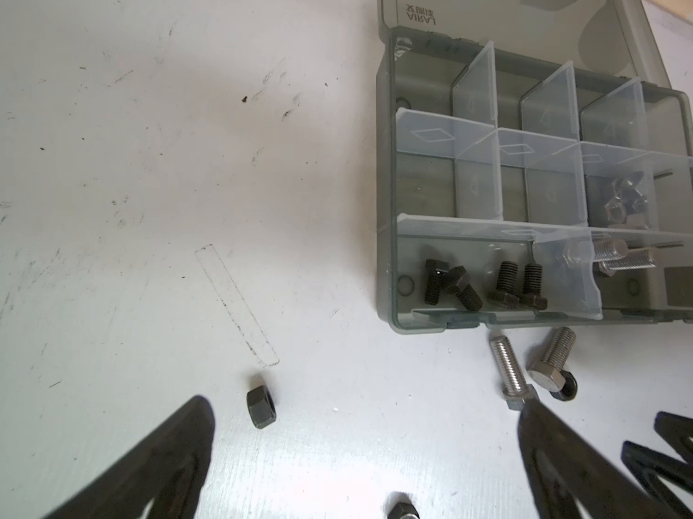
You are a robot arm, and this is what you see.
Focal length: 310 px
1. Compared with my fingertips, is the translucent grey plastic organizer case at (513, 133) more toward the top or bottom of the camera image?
top
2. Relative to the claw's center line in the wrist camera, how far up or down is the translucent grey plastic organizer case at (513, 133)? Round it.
up 5 cm
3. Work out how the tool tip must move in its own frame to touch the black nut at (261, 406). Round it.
left 6 cm, then down 8 cm, then forward 6 cm
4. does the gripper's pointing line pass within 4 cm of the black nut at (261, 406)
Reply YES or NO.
NO
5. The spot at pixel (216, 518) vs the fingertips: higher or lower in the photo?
lower
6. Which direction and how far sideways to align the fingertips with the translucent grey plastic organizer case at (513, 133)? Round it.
right 11 cm
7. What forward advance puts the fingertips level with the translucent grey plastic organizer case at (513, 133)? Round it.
~17 cm
